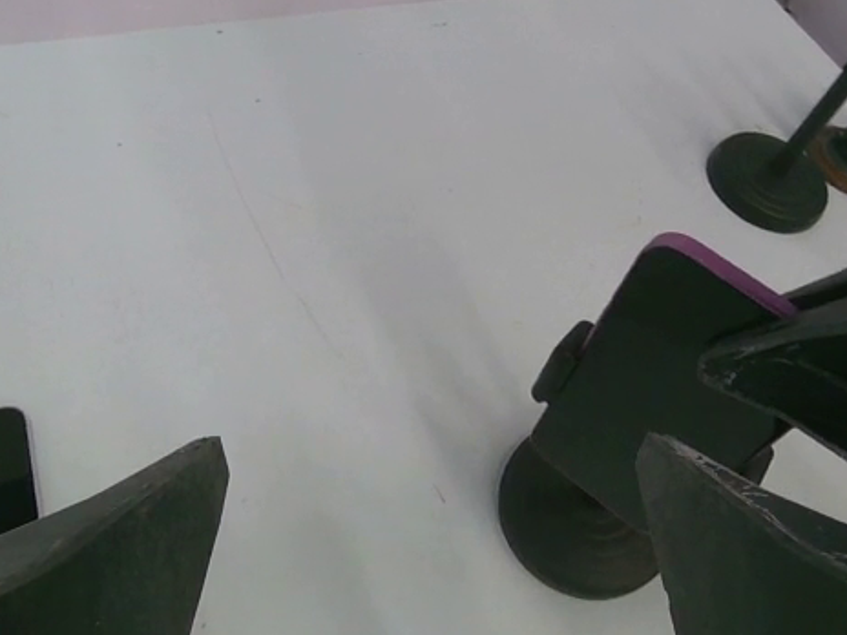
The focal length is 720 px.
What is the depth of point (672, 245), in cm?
22.3
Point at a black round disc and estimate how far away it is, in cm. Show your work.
Pixel: (564, 537)
Opposite edges: (501, 482), (631, 590)
Size in pixels = √((631 − 501)² + (590 − 482)²) = 169 px
Physical size ≈ 10.1 cm
Distance from the camera = focal length × physical size ÷ size in pixels = 720 × 10.1 ÷ 169 = 43.0 cm
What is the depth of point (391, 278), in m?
0.523
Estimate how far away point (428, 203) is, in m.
0.568
